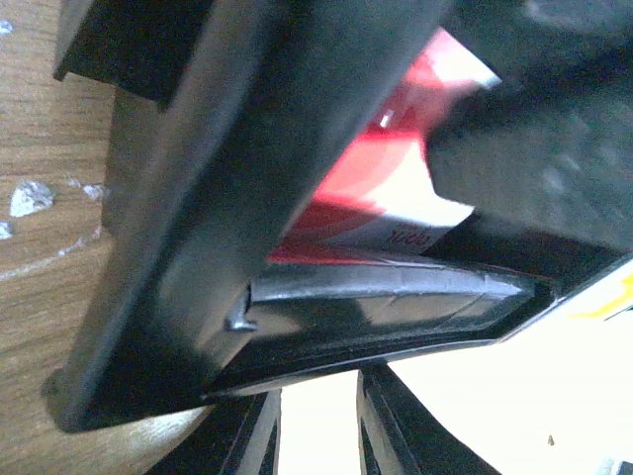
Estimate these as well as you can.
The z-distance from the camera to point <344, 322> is 6.2 centimeters.
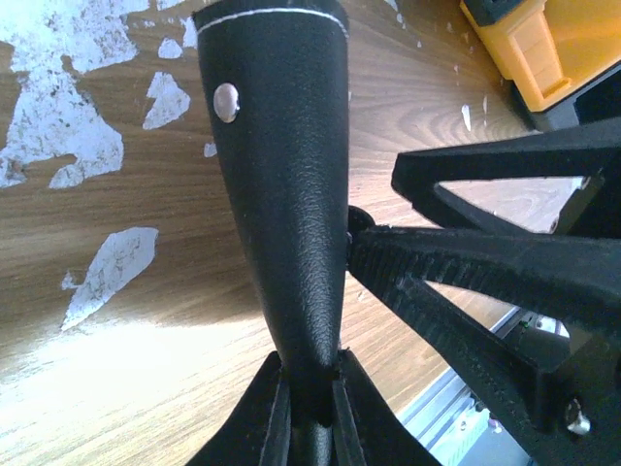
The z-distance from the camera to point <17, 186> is 9.5 centimeters.
